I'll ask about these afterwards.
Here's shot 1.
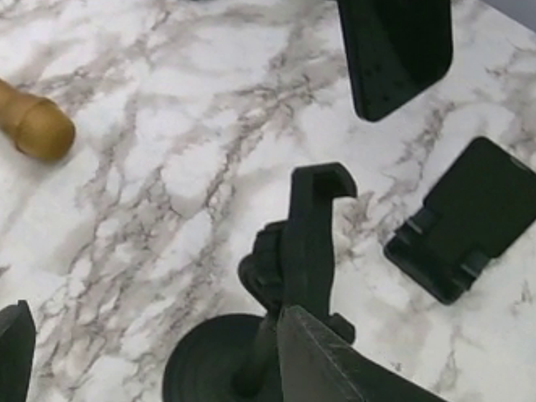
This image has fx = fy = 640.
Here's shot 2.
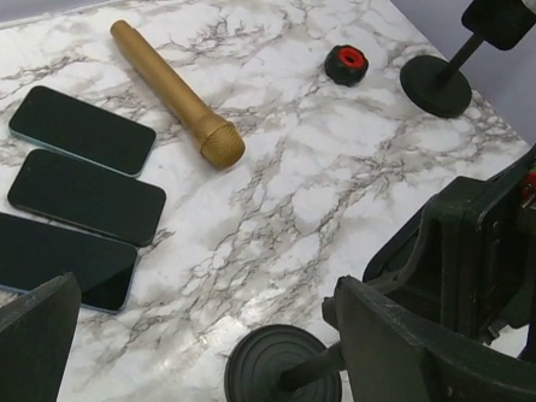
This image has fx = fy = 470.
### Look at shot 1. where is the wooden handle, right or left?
Left

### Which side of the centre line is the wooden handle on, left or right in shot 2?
Left

